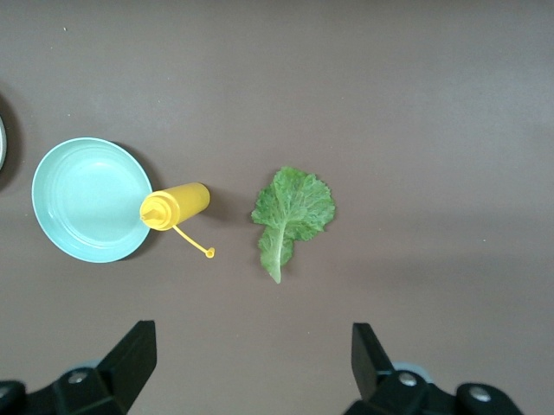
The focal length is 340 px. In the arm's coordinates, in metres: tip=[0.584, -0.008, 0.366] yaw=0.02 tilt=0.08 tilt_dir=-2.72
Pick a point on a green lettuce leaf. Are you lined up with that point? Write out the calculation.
Green lettuce leaf: pixel (295, 207)
Going straight down, the gripper lands at: (287, 214)
Gap right in the image ≈ 0.012 m
Gap up in the image ≈ 0.011 m
Image right, in the arm's axes = (cos(yaw), sin(yaw)) = (cos(0.02), sin(0.02)) = (1.000, 0.020)
Image up, in the arm's axes = (-sin(yaw), cos(yaw)) = (-0.020, 1.000)
Move = gap right × image right + gap up × image up = 0.012 × (1.000, 0.020) + 0.011 × (-0.020, 1.000) = (0.012, 0.011) m
New position = tip + move = (0.584, -0.008) + (0.012, 0.011) = (0.596, 0.003) m
Length of the move = √(0.012² + 0.011²) = 0.016 m
Lined up (within 0.02 m)? 0.016 < 0.02, so yes
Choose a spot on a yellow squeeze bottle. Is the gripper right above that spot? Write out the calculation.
Yellow squeeze bottle: pixel (170, 207)
Going straight down, the gripper lands at: (287, 214)
Gap right in the image ≈ -0.129 m
Gap up in the image ≈ 0.030 m
Image right, in the arm's axes = (cos(yaw), sin(yaw)) = (cos(0.02), sin(0.02)) = (1.000, 0.020)
Image up, in the arm's axes = (-sin(yaw), cos(yaw)) = (-0.020, 1.000)
Move = gap right × image right + gap up × image up = -0.129 × (1.000, 0.020) + 0.030 × (-0.020, 1.000) = (-0.130, 0.027) m
New position = tip + move = (0.584, -0.008) + (-0.130, 0.027) = (0.454, 0.019) m
Length of the move = √((-0.130)² + 0.027²) = 0.133 m
Lined up (within 0.02 m)? 0.133 ≥ 0.02, so no
